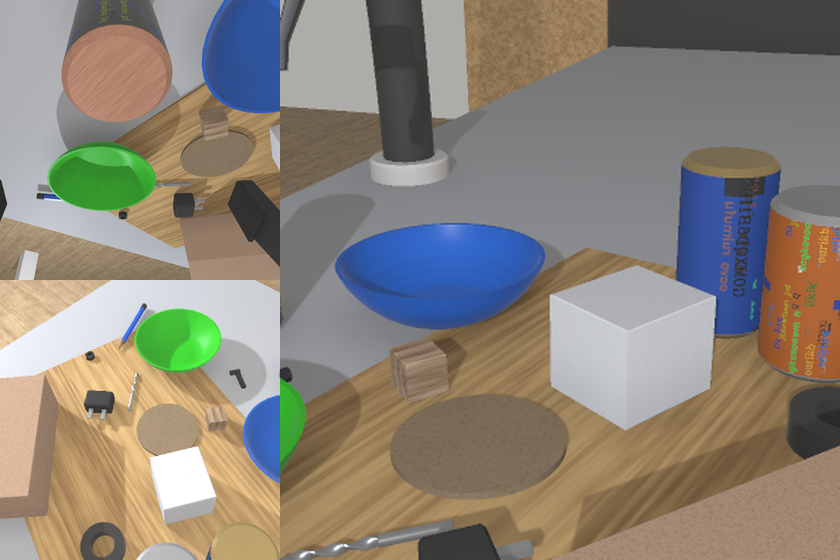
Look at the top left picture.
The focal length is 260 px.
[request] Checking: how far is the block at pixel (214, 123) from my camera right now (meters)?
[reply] Around 0.31 meters.
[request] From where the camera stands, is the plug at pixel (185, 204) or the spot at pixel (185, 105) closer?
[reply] The spot at pixel (185, 105).
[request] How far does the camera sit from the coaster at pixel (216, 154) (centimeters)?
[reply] That's 39 centimeters.
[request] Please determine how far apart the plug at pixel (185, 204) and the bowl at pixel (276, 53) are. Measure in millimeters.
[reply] It's about 260 millimeters.
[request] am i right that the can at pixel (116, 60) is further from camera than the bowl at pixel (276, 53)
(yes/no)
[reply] No
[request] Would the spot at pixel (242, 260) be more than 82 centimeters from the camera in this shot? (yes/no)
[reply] No
